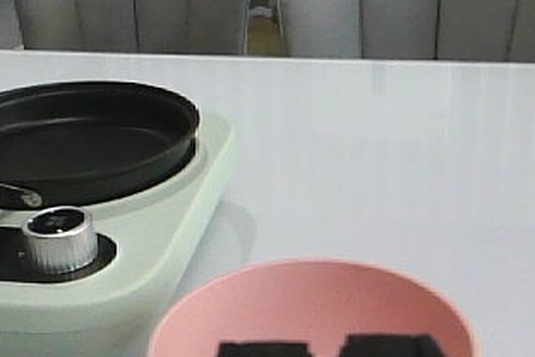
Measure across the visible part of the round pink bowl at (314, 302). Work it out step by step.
Physical size ≈ 13.0 cm
Edge pixels: (147, 355), (454, 307)
Size in the image = √((454 - 147)² + (355 - 307)²) = 311 px
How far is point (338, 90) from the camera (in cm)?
81.8
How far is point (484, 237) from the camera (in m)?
0.540
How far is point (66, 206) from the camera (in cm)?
40.8
